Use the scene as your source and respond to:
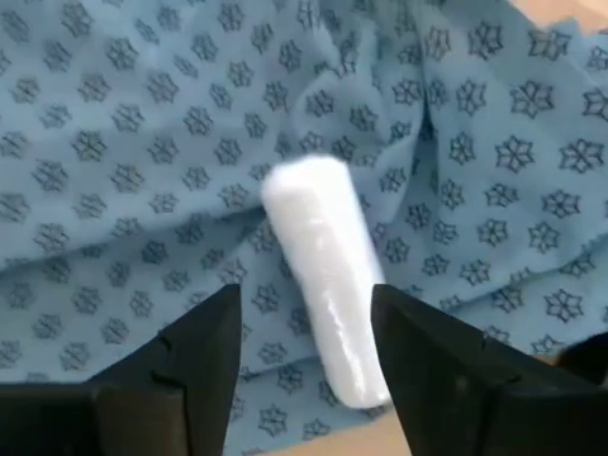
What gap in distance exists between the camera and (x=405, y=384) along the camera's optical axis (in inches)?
3.41

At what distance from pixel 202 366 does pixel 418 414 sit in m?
0.045

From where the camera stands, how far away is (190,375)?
0.060 meters

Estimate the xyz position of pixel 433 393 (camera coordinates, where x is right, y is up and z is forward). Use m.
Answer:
(0.023, -0.030, 0.076)

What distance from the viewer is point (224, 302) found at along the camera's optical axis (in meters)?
0.091

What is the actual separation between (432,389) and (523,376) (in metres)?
0.018

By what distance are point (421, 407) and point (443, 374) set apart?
0.013m

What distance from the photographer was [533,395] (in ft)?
0.179

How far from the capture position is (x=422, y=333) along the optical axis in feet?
0.259

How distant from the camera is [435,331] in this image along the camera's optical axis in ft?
0.256

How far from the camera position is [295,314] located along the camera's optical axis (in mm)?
153

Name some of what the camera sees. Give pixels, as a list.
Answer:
- small white tube [326,285]

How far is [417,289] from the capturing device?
15.8cm

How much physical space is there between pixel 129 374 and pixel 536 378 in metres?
0.059

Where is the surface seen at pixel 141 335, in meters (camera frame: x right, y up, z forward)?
(-0.063, -0.042, 0.154)
